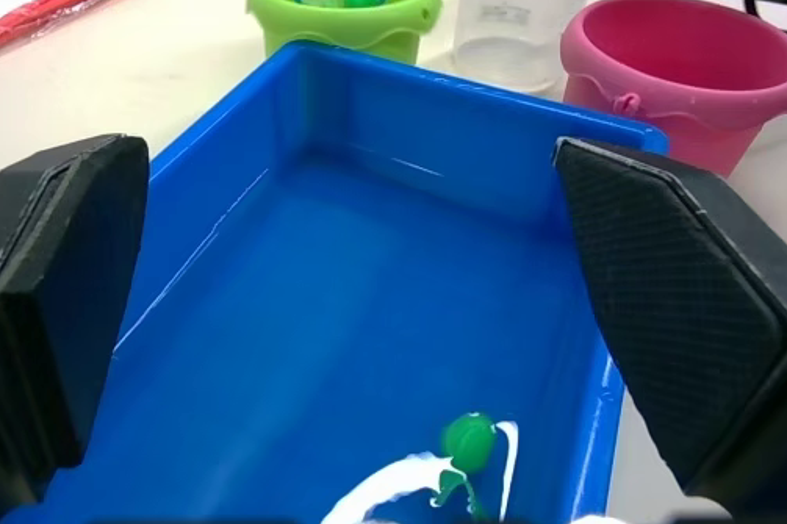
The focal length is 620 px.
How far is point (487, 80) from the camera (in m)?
0.44
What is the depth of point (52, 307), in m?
0.06
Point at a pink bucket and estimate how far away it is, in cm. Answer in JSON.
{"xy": [692, 68], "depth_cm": 35.1}
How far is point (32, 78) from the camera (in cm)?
48.1
